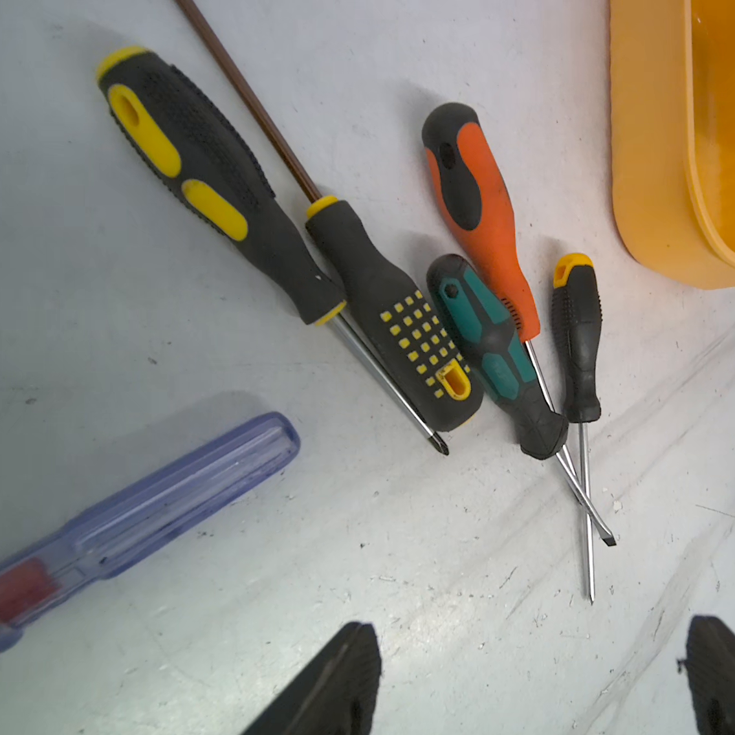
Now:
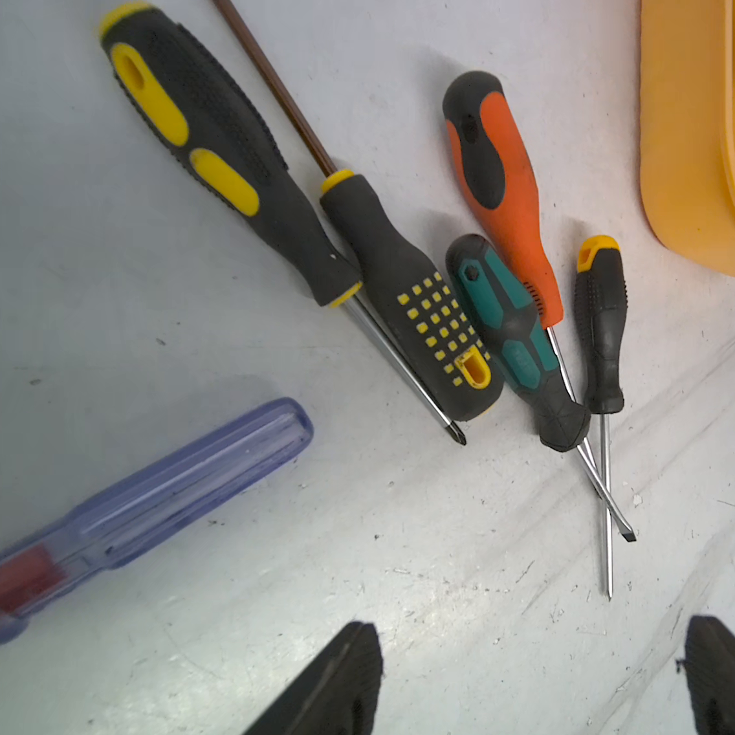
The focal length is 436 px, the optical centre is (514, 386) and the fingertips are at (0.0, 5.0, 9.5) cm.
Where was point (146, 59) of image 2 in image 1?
[141, 99]
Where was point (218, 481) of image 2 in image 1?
[208, 493]
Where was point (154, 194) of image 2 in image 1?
[147, 222]
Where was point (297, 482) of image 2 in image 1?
[285, 493]
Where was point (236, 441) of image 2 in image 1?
[226, 454]
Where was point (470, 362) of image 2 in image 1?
[451, 374]
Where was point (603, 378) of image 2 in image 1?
[580, 388]
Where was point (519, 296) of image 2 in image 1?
[497, 311]
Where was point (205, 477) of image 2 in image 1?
[195, 489]
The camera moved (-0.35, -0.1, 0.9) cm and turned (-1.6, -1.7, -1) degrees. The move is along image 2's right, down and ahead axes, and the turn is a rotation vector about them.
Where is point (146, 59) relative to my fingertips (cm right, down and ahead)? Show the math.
Match in image 1: (141, 99)
Lens distortion: small, but non-square pixels can throw off triangulation
Estimated depth ≈ 10.9 cm
Right of the camera ≈ -9.3 cm
Down from the camera ≈ -7.7 cm
Offset = (right, down, depth) − fingertips = (-9.3, -7.7, 10.9) − (0.0, 5.0, 9.5) = (-9.3, -12.7, 1.4) cm
Is that point where the fingertips would close? no
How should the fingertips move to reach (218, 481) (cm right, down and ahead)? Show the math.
Match in image 1: (208, 493)
Lens distortion: small
Without the rotation = (208, 493) rotated by (1.6, 1.7, 1) degrees = (227, 473)
Parallax in x = 227 − 218 = 9 px, too small to triangulate
Estimated depth ≈ 12.6 cm
Right of the camera ≈ -8.6 cm
Down from the camera ≈ 2.6 cm
Offset = (right, down, depth) − fingertips = (-8.6, 2.6, 12.6) − (0.0, 5.0, 9.5) = (-8.6, -2.4, 3.1) cm
Is that point where the fingertips would close? no
